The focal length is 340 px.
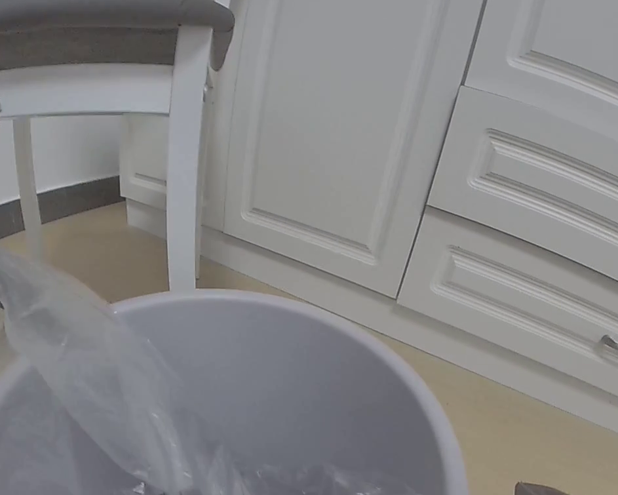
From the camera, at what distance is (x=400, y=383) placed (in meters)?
0.172

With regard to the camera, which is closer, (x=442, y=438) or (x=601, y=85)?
(x=442, y=438)

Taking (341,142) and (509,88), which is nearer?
(509,88)

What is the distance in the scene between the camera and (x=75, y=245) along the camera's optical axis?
31.61 inches

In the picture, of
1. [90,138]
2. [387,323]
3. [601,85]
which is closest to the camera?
[601,85]

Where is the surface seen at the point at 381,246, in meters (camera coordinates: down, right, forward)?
(-0.003, 0.124, 0.575)

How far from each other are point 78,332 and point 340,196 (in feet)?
1.586

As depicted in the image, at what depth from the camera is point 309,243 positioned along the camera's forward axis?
649 millimetres

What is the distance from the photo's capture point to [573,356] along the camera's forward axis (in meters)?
0.434

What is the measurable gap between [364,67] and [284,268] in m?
0.401

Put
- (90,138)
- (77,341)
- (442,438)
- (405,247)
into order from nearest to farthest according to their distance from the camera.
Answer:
(442,438)
(77,341)
(405,247)
(90,138)

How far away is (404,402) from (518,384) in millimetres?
494

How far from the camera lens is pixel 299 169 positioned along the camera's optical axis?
61.8cm

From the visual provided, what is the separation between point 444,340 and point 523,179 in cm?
30.8

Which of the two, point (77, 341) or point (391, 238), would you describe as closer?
point (77, 341)

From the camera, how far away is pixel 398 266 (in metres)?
0.569

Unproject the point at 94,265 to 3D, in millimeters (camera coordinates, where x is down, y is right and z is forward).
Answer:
(23, -492, 722)

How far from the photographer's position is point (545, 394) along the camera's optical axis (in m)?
0.479

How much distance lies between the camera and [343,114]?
550 mm

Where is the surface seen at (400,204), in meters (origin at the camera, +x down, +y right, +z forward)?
(-0.071, 0.145, 0.541)

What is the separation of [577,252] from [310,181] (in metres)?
0.445

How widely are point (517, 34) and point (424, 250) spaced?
352mm

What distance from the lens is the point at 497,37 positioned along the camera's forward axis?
40.5 cm
